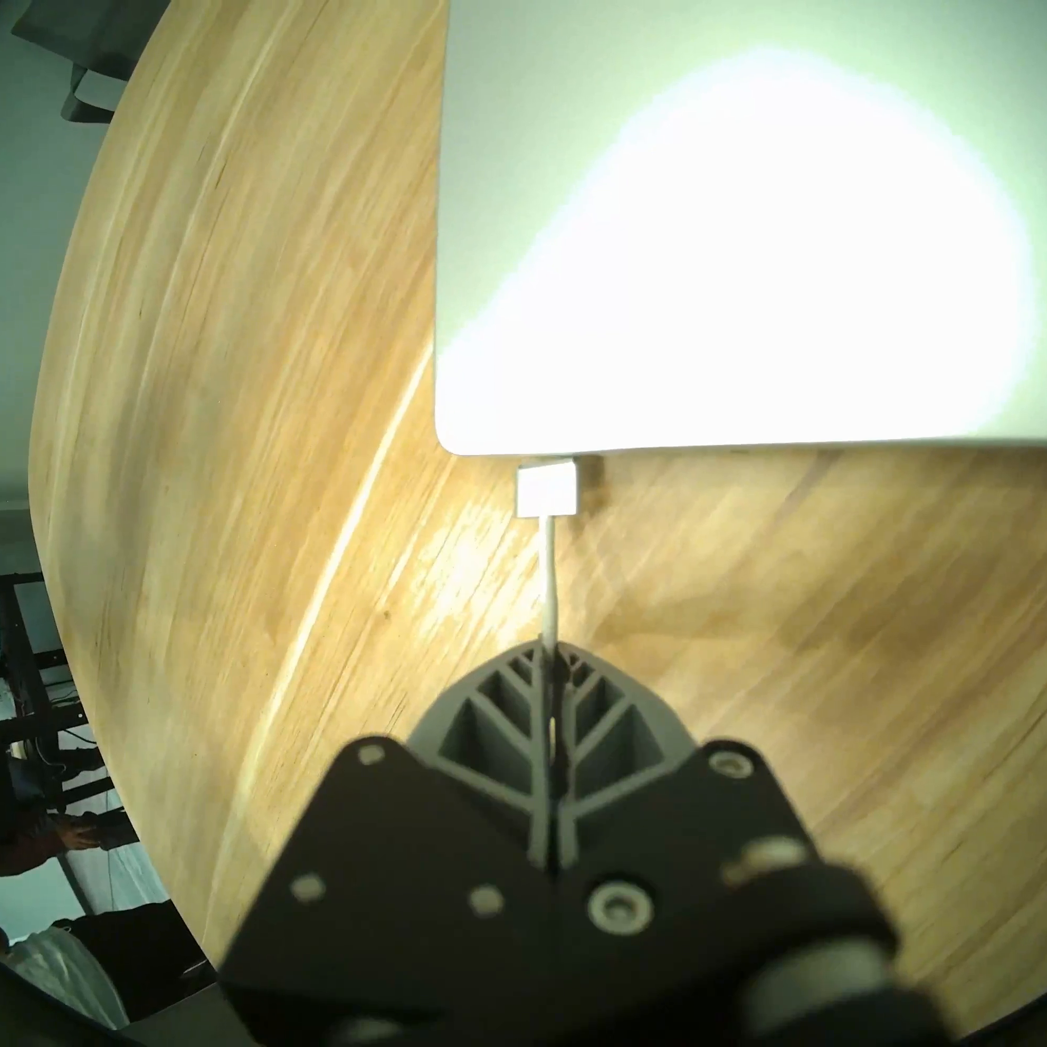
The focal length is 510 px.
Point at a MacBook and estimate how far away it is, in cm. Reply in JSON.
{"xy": [793, 217], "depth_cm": 8.8}
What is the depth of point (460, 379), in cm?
12.7
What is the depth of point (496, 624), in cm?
14.5
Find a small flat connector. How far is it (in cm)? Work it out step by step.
Location: (544, 488)
Endpoints: (516, 490), (577, 487)
Apparent size = √((577 − 516)² + (490 − 487)²) = 61 px
Physical size ≈ 1.5 cm
Depth = focal length × physical size / apparent size = 510 × 1.5 / 61 = 12.5 cm
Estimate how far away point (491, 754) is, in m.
0.086
